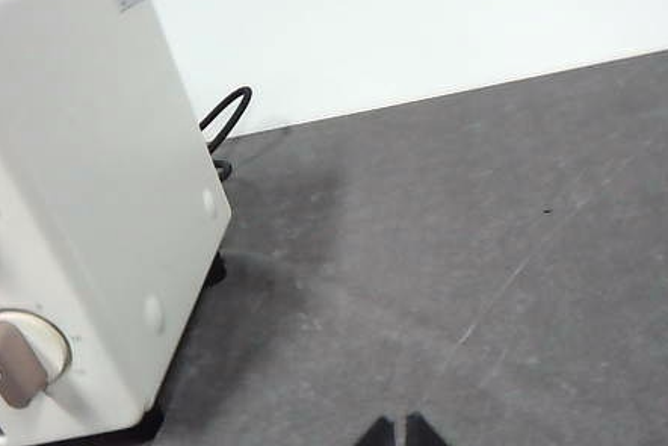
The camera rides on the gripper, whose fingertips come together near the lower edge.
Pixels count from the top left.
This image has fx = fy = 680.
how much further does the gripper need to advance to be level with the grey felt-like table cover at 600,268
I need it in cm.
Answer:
25.3
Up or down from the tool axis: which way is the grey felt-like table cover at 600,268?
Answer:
down
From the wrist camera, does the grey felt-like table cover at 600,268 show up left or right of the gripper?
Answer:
right
